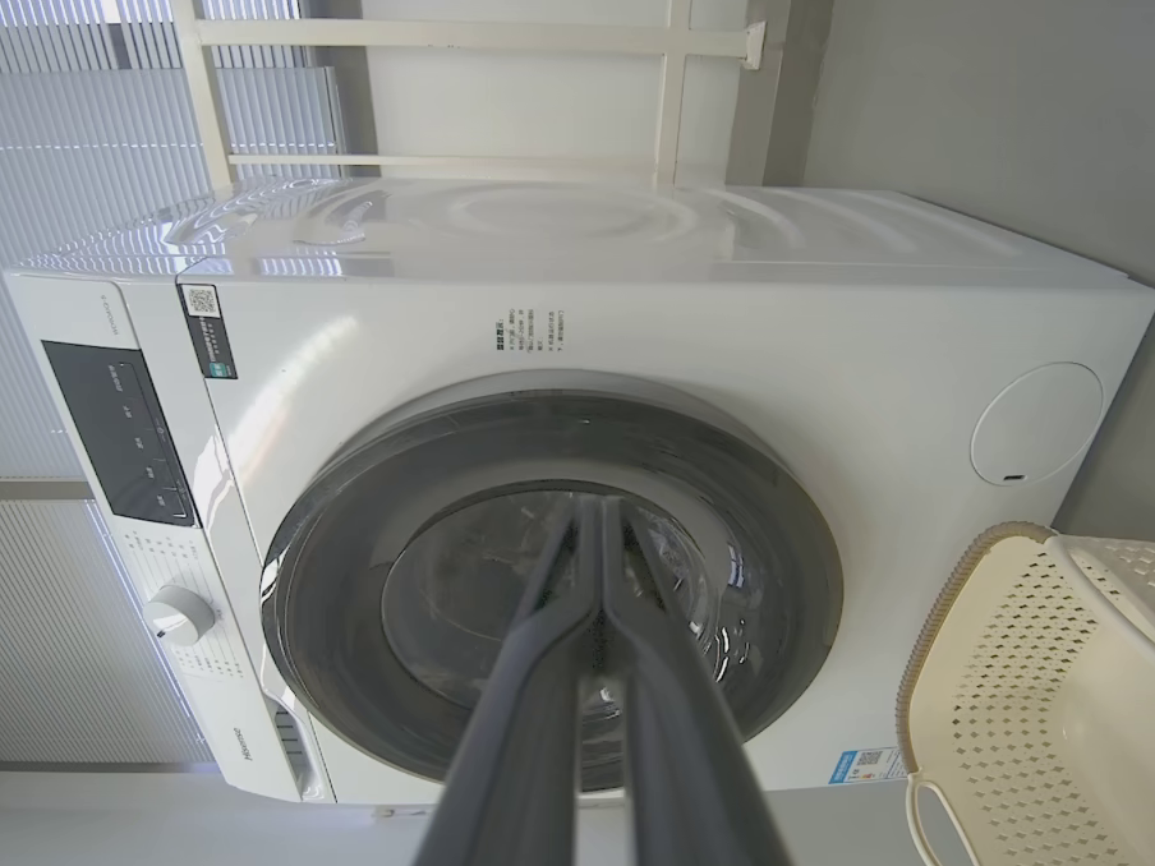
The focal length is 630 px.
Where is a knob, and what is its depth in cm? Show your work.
Location: (176, 613)
Edges: (155, 594), (199, 638)
Size in pixels = √((199 − 155)² + (638 − 594)²) = 62 px
Physical size ≈ 5.2 cm
Distance from the camera = focal length × physical size ÷ size in pixels = 630 × 5.2 ÷ 62 = 52.8 cm
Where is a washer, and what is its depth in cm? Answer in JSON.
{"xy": [369, 364], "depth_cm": 41.8}
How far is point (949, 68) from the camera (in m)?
0.689
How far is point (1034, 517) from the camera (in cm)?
50.9
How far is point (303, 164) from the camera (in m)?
1.111
